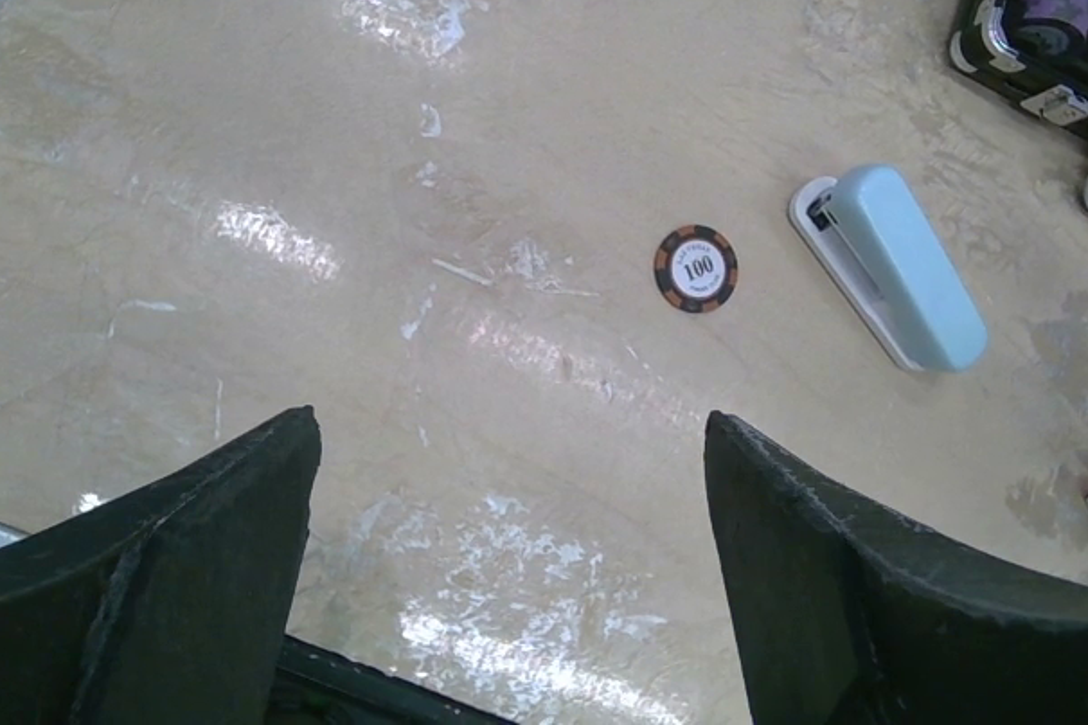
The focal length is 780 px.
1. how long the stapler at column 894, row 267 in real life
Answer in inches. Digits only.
4.1
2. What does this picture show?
Two dark gripper fingers reach over a worn, shiny beige surface holding a poker chip marked 100 and a light blue stapler, with part of a black case with metal fittings in the top right corner.
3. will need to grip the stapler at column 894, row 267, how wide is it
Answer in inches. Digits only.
1.9
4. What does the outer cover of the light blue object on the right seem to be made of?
It seems to be made of smooth plastic.
